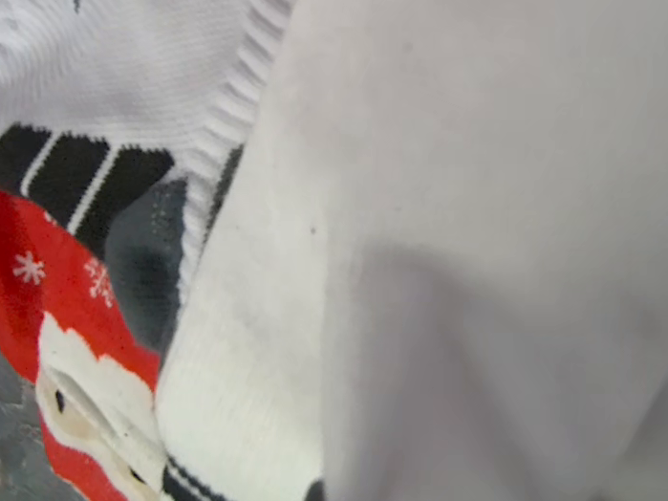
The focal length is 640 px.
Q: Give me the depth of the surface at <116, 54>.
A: 0.148 m
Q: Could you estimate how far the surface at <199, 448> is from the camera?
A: 0.133 m
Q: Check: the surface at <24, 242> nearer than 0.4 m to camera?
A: Yes
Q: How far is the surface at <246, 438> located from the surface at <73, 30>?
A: 0.100 m
